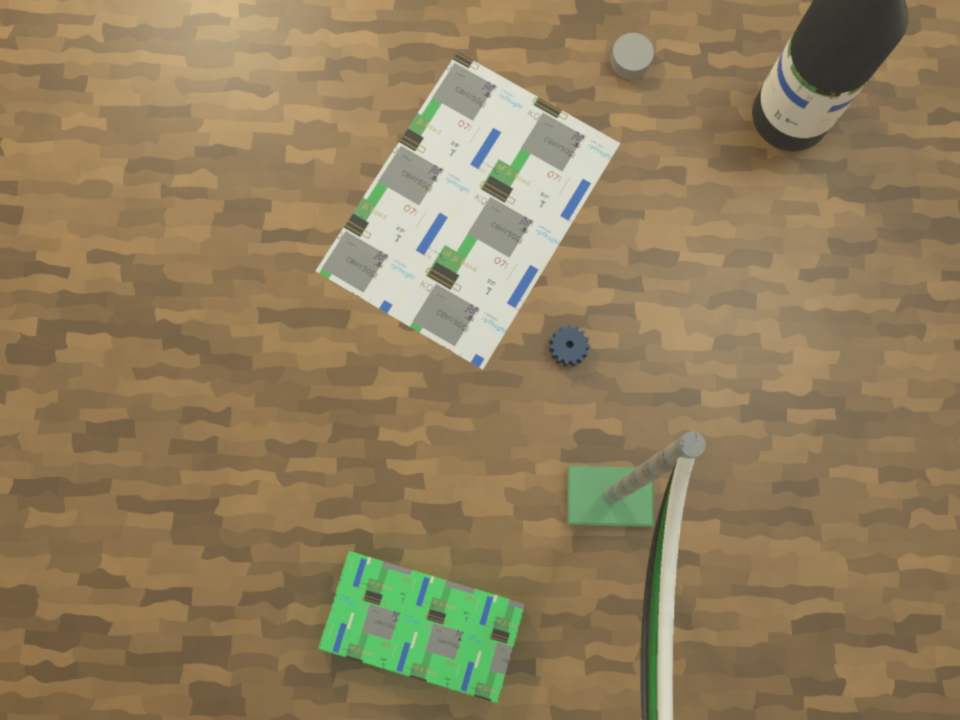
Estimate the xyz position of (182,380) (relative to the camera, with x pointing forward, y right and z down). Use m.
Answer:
(1.236, -0.314, 0.022)

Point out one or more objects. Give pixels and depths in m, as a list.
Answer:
- cylinder (632, 56): 1.290 m
- gear (570, 339): 1.232 m

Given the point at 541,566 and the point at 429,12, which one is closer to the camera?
the point at 541,566

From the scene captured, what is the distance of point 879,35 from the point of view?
1.049 m

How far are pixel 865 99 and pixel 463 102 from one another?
45.0 cm

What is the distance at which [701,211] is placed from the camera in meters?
1.280

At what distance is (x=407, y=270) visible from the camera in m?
1.262

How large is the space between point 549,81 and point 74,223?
54.4cm

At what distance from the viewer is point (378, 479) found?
3.998ft

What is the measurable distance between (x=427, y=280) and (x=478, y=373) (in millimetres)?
116

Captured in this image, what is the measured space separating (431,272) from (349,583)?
34.1cm

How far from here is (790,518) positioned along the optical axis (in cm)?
121.7

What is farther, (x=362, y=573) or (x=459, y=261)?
(x=459, y=261)

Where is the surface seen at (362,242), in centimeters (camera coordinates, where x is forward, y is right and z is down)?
(126.8, -12.7, -12.7)

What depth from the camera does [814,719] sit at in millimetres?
1179

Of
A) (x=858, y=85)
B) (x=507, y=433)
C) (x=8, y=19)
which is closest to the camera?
(x=858, y=85)

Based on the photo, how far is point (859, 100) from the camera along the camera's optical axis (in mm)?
1308

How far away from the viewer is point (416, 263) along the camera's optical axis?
4.147 feet
